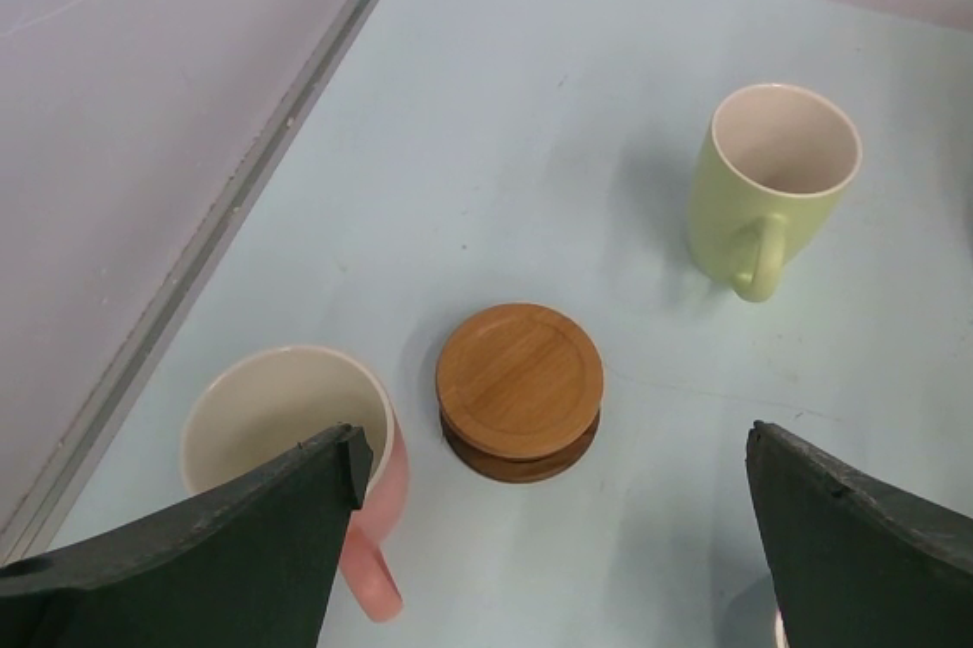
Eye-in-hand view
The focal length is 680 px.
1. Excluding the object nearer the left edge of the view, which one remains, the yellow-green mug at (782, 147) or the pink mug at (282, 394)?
the yellow-green mug
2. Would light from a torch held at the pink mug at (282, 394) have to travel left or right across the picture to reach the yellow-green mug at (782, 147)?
right
